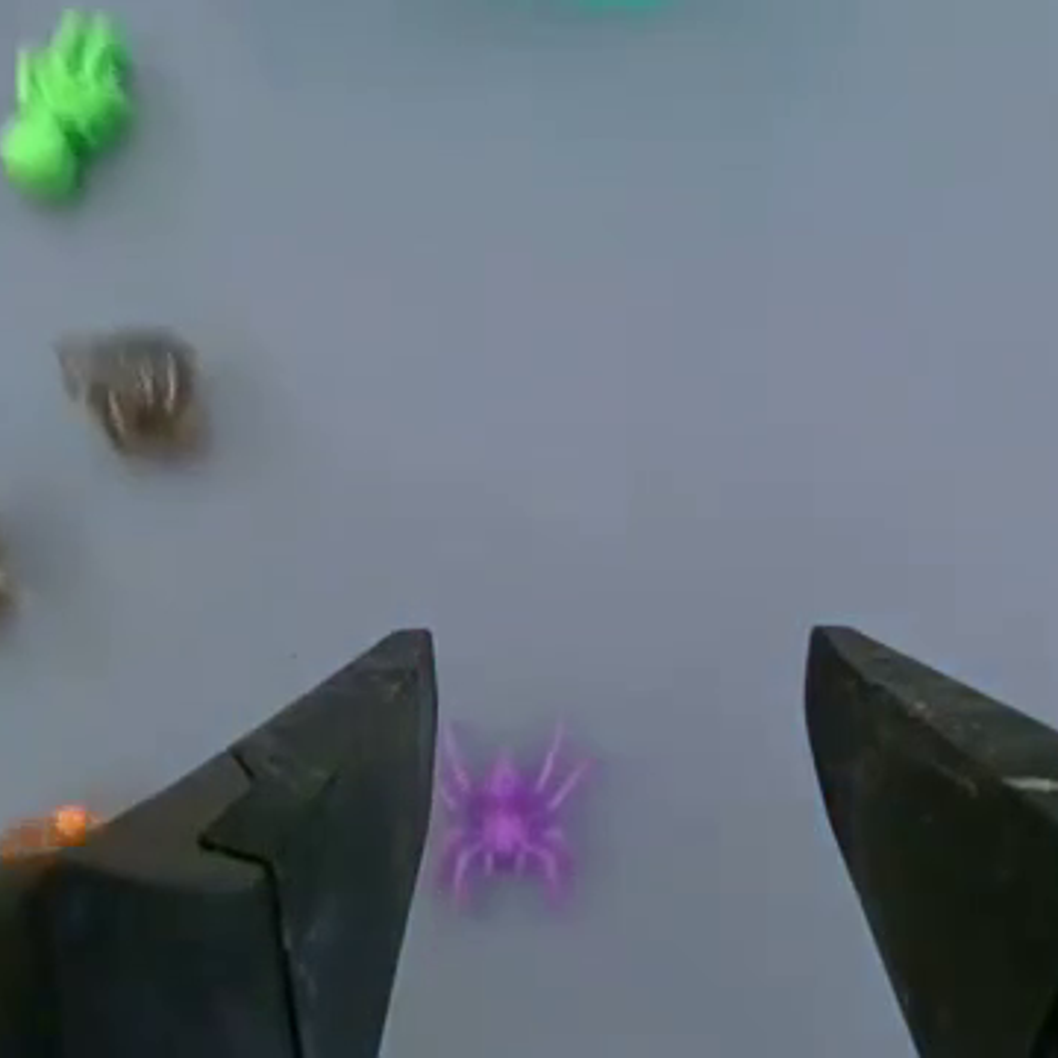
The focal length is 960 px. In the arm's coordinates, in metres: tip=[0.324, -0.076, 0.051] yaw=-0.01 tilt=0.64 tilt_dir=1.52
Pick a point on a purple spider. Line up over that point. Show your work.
Purple spider: at (509, 815)
Where the gripper would land: (579, 727)
Gap right in the image ≈ -0.012 m
Gap up in the image ≈ -0.014 m
Image right, in the arm's axes = (cos(yaw), sin(yaw)) = (cos(-0.01), sin(-0.01)) = (1.000, -0.010)
Image up, in the arm's axes = (-sin(yaw), cos(yaw)) = (0.010, 1.000)
Move = gap right × image right + gap up × image up = -0.012 × (1.000, -0.010) + (-0.014) × (0.010, 1.000) = (-0.012, -0.014) m
New position = tip + move = (0.324, -0.076) + (-0.012, -0.014) = (0.312, -0.090) m
Length of the move = √((-0.012)² + (-0.014)²) = 0.018 m
Lined up already (within 0.02 m)? 0.018 < 0.02, so yes
